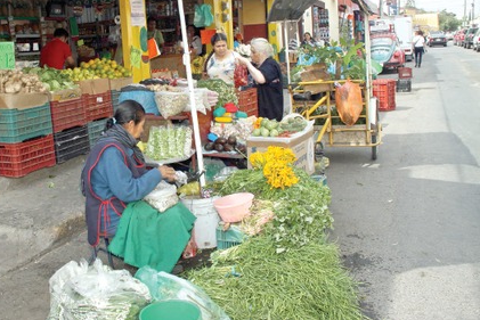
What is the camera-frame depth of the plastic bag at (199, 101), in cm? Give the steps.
Edge pixels: (182, 93), (215, 93)
Real size across the view ≈ 36.0 cm
Apparent size = 215 − 182 = 33 px
Focal length ≈ 510 px
Distance from the camera = focal length × real size ÷ apparent size = 510 × 36.0 ÷ 33 = 556.4 cm
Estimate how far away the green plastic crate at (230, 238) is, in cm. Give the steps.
Edge pixels: (216, 237), (245, 236)
Real size across the view ≈ 24.7 cm
Apparent size = √((245 − 216)² + (237 − 236)²) = 29 px
Distance from the camera = focal length × real size ÷ apparent size = 510 × 24.7 ÷ 29 = 434.4 cm
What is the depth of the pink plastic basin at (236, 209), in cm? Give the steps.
Edge pixels: (213, 204), (252, 204)
Real size across the view ≈ 32.6 cm
Apparent size = 252 − 213 = 39 px
Distance from the camera = focal length × real size ÷ apparent size = 510 × 32.6 ÷ 39 = 426.3 cm
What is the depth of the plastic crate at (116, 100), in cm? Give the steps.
Edge pixels: (114, 89), (114, 110)
Real size across the view ≈ 35.0 cm
Apparent size = 110 − 89 = 21 px
Distance from the camera = focal length × real size ÷ apparent size = 510 × 35.0 ÷ 21 = 850.0 cm
